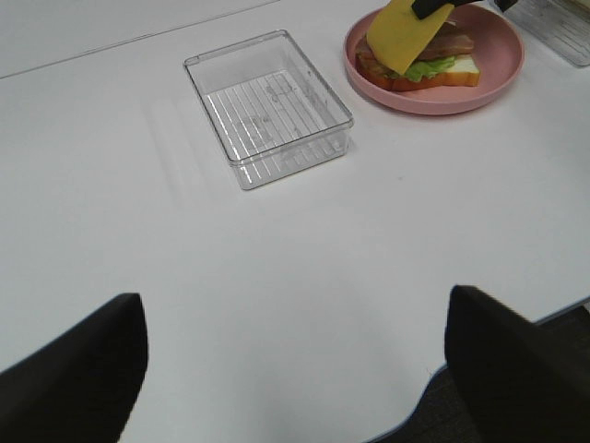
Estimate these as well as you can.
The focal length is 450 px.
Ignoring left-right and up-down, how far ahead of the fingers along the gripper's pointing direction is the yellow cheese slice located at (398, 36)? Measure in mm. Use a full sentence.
For the fingertips to be even with the yellow cheese slice located at (398, 36), the arm must advance 426 mm.

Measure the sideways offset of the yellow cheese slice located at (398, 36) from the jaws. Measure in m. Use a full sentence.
Centering the tool tip on the yellow cheese slice located at (398, 36) calls for a sideways translation of 0.121 m to the right.

